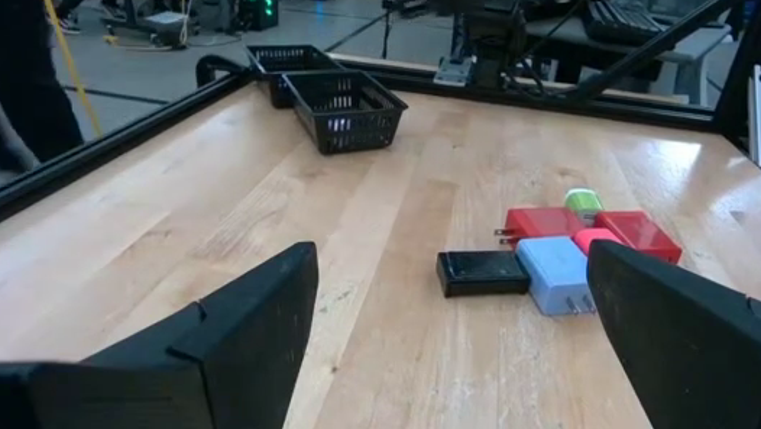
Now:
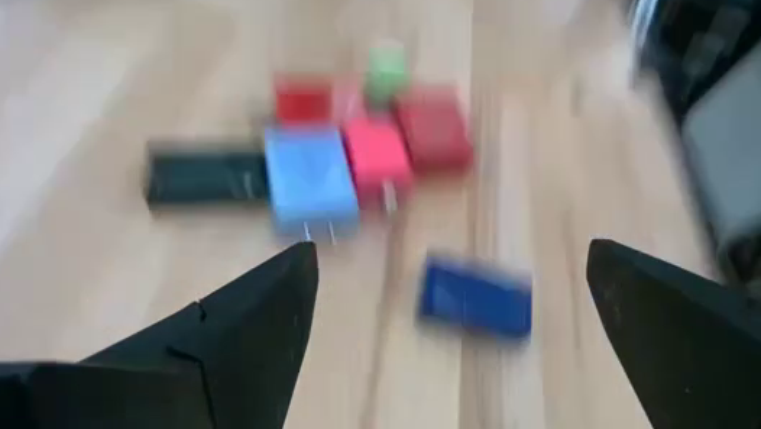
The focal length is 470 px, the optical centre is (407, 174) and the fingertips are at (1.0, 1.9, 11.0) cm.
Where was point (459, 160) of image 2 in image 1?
[671, 253]
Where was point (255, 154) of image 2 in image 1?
[508, 253]
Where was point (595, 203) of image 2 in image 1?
out of view
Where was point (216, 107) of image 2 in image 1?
[462, 232]
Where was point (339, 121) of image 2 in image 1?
[565, 228]
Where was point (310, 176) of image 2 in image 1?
[562, 262]
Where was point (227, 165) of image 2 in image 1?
[492, 260]
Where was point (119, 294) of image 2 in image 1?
[443, 352]
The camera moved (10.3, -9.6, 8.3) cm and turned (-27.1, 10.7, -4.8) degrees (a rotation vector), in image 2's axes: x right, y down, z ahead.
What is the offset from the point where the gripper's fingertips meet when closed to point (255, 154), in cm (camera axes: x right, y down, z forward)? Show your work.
Match in image 1: (508, 253)
Lens distortion: small
Without the rotation = (508, 253) rotated by (27.1, -10.7, 4.8) degrees = (421, 30)
Parallax in x = 421 - 255 = 166 px
Pixels from centre = 421 - 407 = 14 px
Depth = (focal length * move right - pixels from centre * move ahead) / parallax = (470 * 10.3 - 14 * 8.3) / 166 = (4841 - 116.2) / 166 = 4724.8 / 166 = 28.5 cm
Right of the camera = (x - centre x) * depth / focal length = (255 - 407) * 28.5 / 470 = -9.2 cm
Down from the camera = (y - centre y) * depth / focal length = (154 - 174) * 28.5 / 470 = -1.2 cm
From the fingertips = (right, down, depth) - fingertips = (-9.2, -1.2, 28.5) - (1.0, 1.9, 11.0) = (-10.2, -3.1, 17.5) cm
Between the fingers? no
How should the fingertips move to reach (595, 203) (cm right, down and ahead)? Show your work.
Match in image 1: out of view, so can't triangulate
Depth ~ 34.4 cm
Right of the camera = (x - centre x) * depth / focal length = (595 - 407) * 34.4 / 470 = 13.8 cm
Down from the camera = (y - centre y) * depth / focal length = (203 - 174) * 34.4 / 470 = 2.1 cm
From the fingertips = (right, down, depth) - fingertips = (13.8, 2.1, 34.4) - (1.0, 1.9, 11.0) = (12.8, 0.2, 23.4) cm
Between the fingers? no
